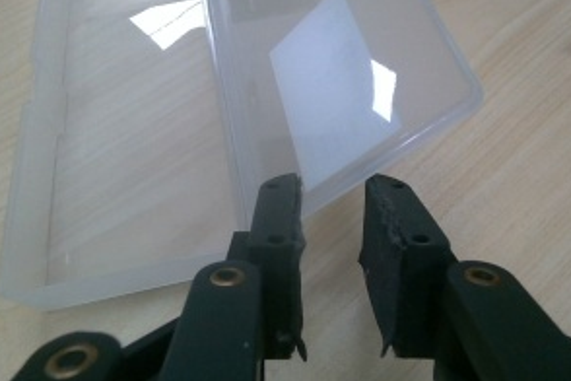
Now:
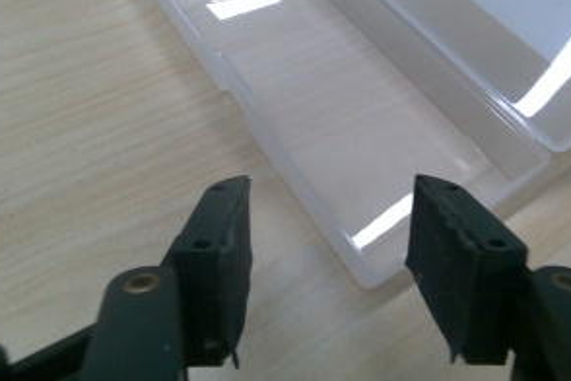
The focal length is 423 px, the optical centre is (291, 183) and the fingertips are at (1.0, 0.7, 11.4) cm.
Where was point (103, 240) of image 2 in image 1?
out of view
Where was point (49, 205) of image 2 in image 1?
out of view
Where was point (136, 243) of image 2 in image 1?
[11, 304]
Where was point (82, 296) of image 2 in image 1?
out of view
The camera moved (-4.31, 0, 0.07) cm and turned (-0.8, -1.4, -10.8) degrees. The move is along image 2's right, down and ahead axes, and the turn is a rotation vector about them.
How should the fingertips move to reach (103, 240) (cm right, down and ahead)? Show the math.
Same point in image 1: out of view, so can't triangulate
Depth by eye ≈ 13.9 cm
Right of the camera = (x − centre x) × depth ÷ focal length = (103 − 291) × 13.9 ÷ 423 = -6.2 cm
Down from the camera = (y − centre y) × depth ÷ focal length = (240 − 183) × 13.9 ÷ 423 = 1.9 cm
From the fingertips = (right, down, depth) − fingertips = (-6.2, 1.9, 13.9) − (1.0, 0.7, 11.4) = (-7.2, 1.2, 2.5) cm
Would closing now pinch that exact spot? no
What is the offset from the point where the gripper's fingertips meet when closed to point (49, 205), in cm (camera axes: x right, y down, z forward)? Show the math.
Same point in image 1: out of view, so can't triangulate
Depth by eye ≈ 14.5 cm
Right of the camera = (x − centre x) × depth ÷ focal length = (49 − 291) × 14.5 ÷ 423 = -8.3 cm
Down from the camera = (y − centre y) × depth ÷ focal length = (205 − 183) × 14.5 ÷ 423 = 0.8 cm
From the fingertips = (right, down, depth) − fingertips = (-8.3, 0.8, 14.5) − (1.0, 0.7, 11.4) = (-9.3, 0.1, 3.1) cm
Would closing now pinch that exact spot? no
